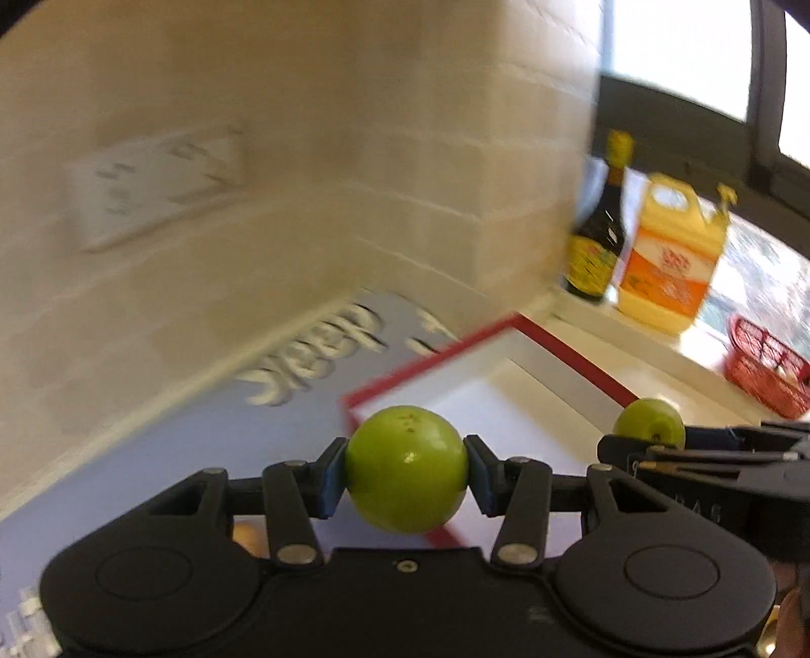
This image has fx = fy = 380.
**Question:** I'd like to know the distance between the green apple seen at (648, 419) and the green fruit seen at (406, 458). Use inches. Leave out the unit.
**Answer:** 5.0

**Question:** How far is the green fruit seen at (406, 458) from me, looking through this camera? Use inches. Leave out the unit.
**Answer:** 4.6

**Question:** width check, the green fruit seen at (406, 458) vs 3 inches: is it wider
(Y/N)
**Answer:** N.

